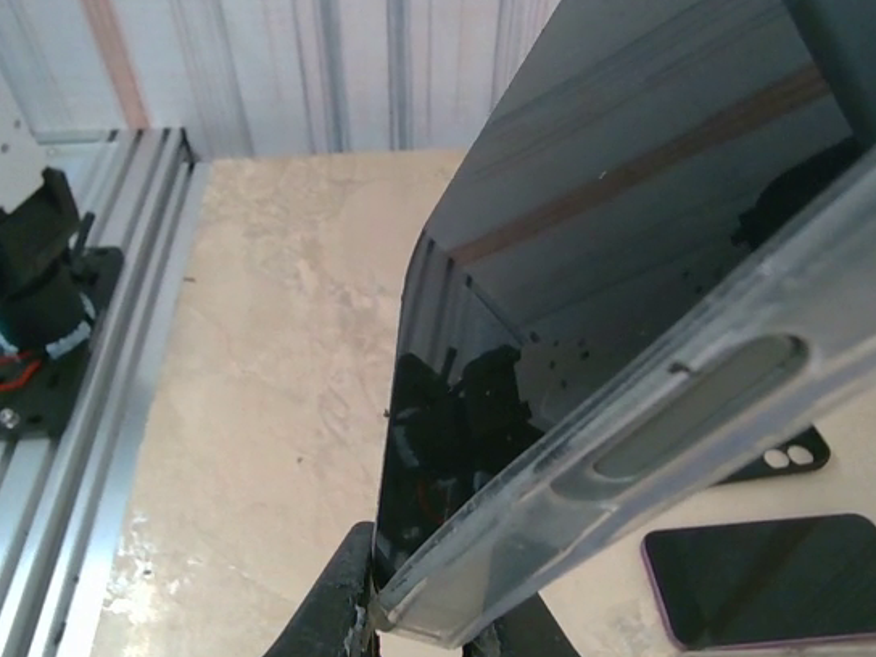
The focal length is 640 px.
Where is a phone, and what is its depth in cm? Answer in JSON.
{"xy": [820, 578], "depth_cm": 36.9}
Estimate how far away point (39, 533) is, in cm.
39.8
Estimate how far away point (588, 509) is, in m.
0.062
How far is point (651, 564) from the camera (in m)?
0.377
